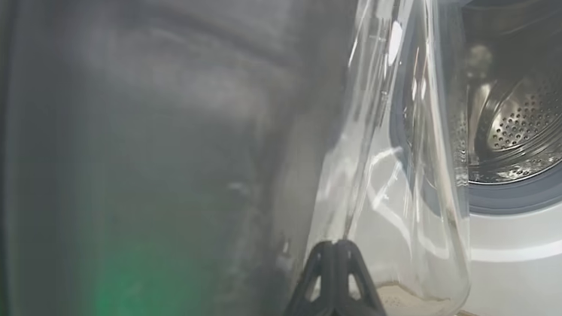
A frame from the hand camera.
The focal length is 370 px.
[request] Would you say the spot at pixel (528,226) lies more than 10 in from where the camera is? Answer yes or no.
[reply] yes
[request] Say the depth of the spot at pixel (490,168).
[reply] 20.4 in
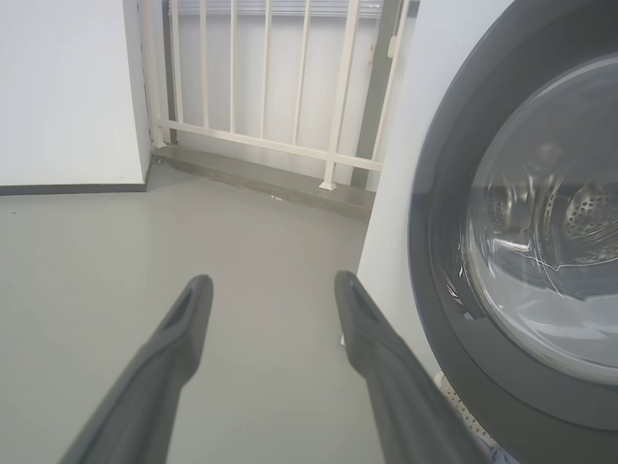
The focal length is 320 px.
[request] Would you say the spot at pixel (121,18) lies more than 20 in from where the camera is? Answer yes or no.
[reply] yes
[request] Say the depth of the spot at pixel (557,285).
[reply] 21.0 in
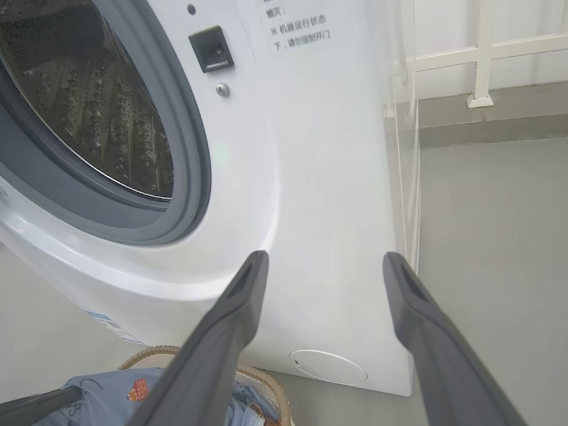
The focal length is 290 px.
[request] Would you say the spot at pixel (246,150) lies more than 5.4 in from where the camera is? Answer yes or no.
[reply] yes
[request] Say the depth of the spot at pixel (328,25).
[reply] 5.4 in
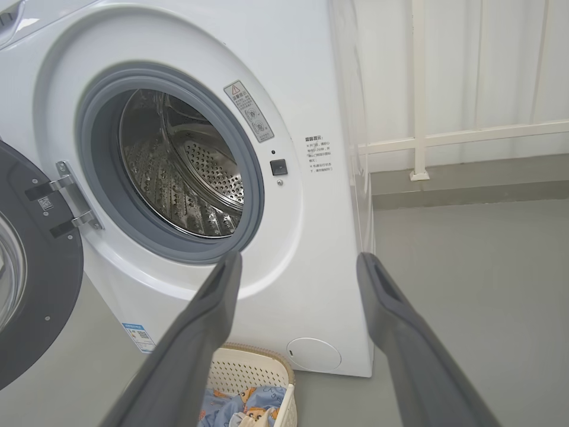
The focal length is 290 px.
[request] Would you say the spot at pixel (503,98) lies more than 21 in from where the camera is? Answer yes or no.
[reply] yes
[request] Say the depth of the spot at pixel (501,98).
[reply] 41.5 in
